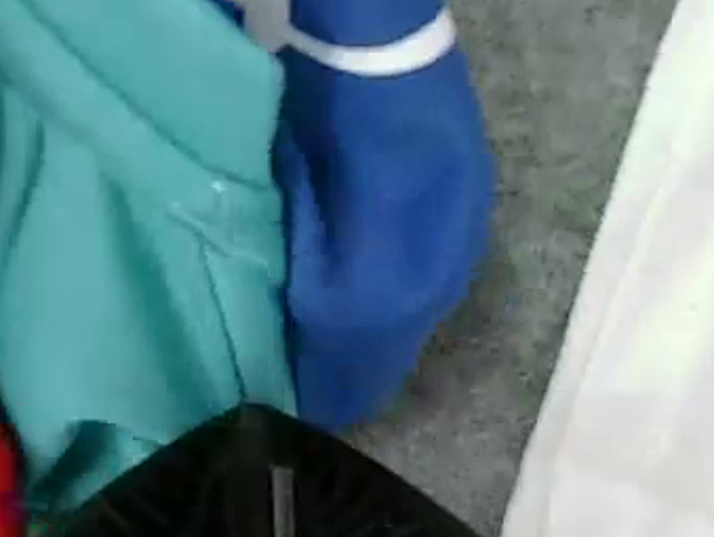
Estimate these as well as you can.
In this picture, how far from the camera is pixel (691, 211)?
Pixel (691, 211) is at a depth of 5.6 inches.
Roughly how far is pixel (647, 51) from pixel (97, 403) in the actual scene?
Measured in 3D, the distance from pixel (647, 51) to pixel (97, 403) is 3.5 inches.
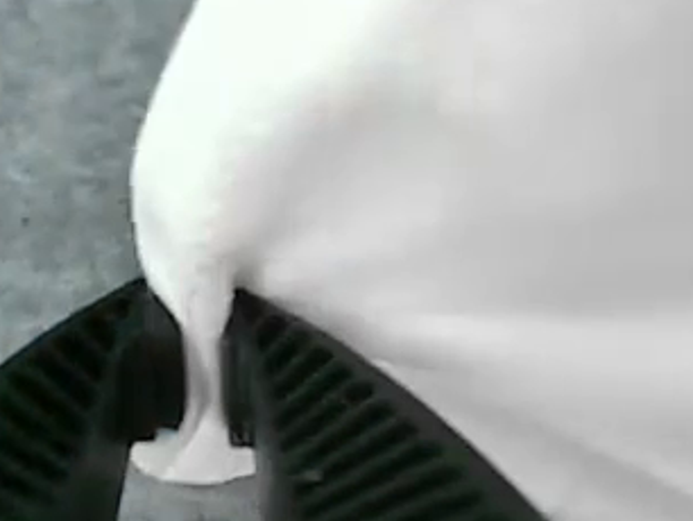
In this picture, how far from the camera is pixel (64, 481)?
Pixel (64, 481) is at a depth of 3.7 inches.
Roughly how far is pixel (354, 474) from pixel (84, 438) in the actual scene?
Measured in 3D, the distance from pixel (354, 474) to pixel (84, 438) is 1.0 inches.
